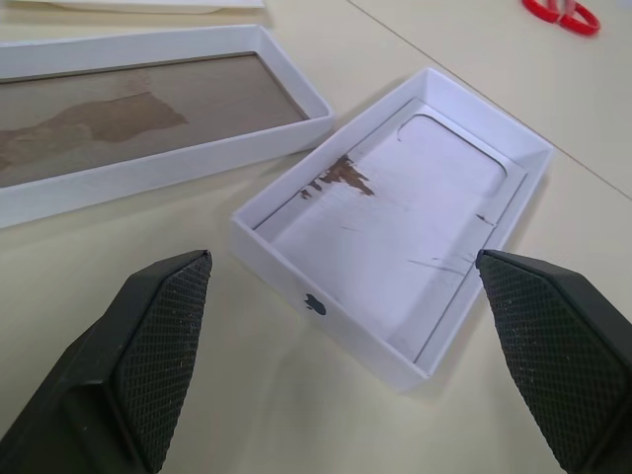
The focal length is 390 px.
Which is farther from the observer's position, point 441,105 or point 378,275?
point 441,105

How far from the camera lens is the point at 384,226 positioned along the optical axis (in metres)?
0.207

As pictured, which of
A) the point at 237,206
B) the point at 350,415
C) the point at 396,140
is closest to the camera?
the point at 350,415

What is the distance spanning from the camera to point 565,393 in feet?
0.226

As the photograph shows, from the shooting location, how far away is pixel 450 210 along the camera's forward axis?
0.742ft

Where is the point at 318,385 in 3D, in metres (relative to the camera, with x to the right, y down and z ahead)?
(0.003, 0.059, 0.154)

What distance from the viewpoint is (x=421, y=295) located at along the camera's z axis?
18.8cm

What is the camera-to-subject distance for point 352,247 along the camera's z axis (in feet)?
0.638

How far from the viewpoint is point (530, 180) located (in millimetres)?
252

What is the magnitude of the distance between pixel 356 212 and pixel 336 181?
23 mm

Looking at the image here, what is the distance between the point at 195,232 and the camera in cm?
18.0

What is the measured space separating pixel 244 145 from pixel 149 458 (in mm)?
149

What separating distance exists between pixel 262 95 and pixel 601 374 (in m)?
0.225

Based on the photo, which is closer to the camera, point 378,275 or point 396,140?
point 378,275

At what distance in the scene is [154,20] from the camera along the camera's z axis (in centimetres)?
27.3

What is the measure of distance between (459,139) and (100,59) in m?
0.227

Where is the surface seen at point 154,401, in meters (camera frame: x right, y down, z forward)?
(-0.027, 0.028, 0.067)

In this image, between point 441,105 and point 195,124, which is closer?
point 195,124

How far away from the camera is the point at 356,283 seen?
18.3cm

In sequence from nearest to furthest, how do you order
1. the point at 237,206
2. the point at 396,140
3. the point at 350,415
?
the point at 350,415 < the point at 237,206 < the point at 396,140

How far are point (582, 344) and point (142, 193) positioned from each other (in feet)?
0.589

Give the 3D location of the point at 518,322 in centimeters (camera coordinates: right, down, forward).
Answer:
(4.5, 1.9, 8.4)
